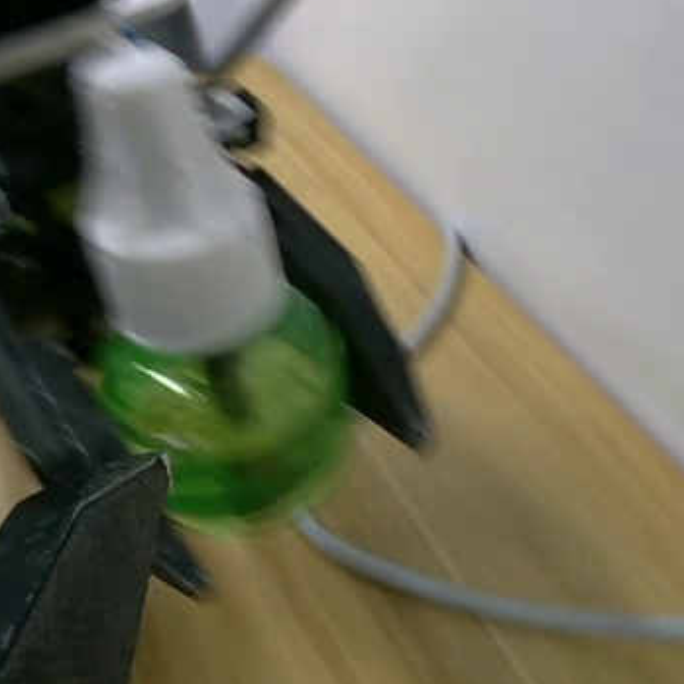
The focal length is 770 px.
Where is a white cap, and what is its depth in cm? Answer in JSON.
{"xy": [171, 221], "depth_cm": 12.2}
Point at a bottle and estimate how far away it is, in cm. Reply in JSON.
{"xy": [242, 431], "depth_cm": 13.9}
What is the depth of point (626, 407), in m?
0.32
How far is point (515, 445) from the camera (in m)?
0.31
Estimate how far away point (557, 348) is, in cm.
34.3
